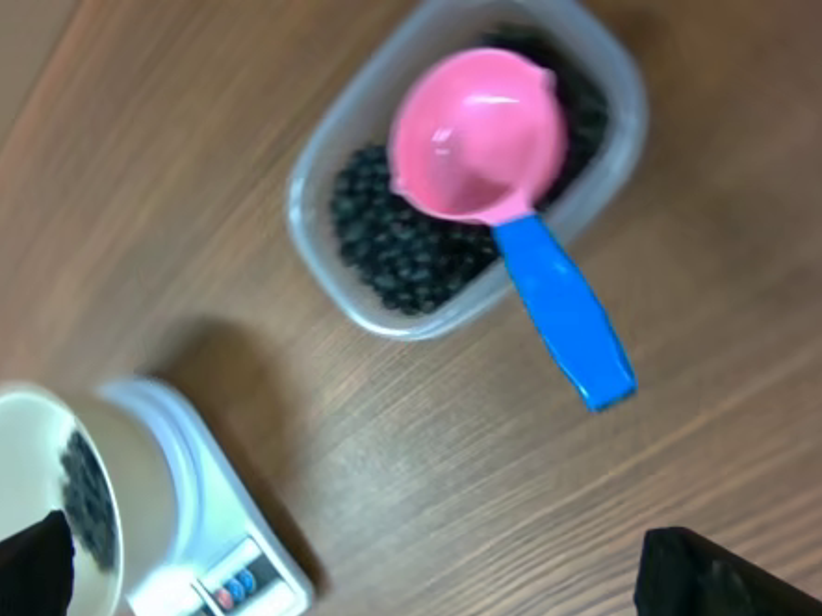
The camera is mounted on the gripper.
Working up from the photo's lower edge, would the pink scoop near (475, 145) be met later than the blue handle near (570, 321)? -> yes
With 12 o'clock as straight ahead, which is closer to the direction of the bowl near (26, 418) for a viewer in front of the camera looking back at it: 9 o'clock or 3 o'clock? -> 3 o'clock
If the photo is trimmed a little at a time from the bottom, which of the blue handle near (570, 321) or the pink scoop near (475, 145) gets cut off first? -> the blue handle
